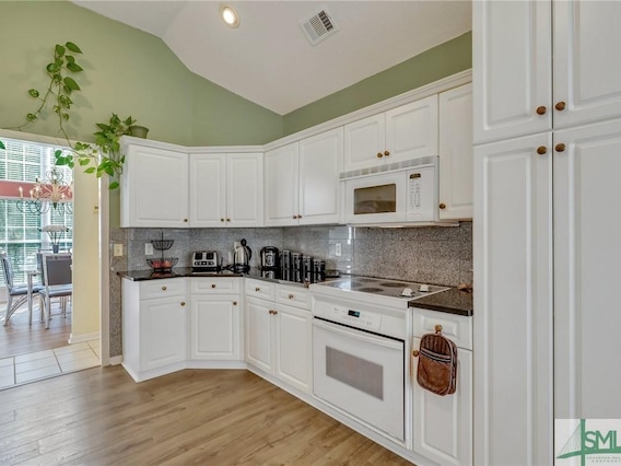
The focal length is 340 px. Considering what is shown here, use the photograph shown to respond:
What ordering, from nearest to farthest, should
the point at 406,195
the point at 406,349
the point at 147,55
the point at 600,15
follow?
the point at 600,15 < the point at 406,349 < the point at 406,195 < the point at 147,55

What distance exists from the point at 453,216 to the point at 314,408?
1.69 metres

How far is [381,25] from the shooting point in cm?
253

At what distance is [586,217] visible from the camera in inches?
50.2

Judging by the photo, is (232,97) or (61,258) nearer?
(232,97)

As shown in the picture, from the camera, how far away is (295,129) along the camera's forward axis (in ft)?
12.7

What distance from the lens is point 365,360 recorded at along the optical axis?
2090mm

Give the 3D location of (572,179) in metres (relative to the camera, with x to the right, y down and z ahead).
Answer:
(1.03, -0.21, 1.31)

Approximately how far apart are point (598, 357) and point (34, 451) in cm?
296

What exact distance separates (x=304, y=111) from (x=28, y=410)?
3534 millimetres

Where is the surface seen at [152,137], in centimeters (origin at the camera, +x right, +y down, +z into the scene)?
(-165, -100, 357)

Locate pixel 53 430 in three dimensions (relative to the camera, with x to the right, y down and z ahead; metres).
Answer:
(-1.69, 1.29, 2.25)

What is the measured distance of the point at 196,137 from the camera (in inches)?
152

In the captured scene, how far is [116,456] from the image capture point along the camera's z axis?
1.98 metres

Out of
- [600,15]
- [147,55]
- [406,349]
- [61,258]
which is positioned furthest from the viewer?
[61,258]

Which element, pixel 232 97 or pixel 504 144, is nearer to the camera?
pixel 504 144

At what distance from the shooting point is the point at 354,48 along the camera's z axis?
9.18 ft

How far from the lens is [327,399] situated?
2.35m

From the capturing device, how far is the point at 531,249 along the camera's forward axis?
140cm

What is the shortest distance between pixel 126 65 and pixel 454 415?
13.3 feet

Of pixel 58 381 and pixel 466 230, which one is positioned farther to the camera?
pixel 58 381

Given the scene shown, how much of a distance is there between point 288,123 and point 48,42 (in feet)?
7.47

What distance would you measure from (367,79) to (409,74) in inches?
17.4
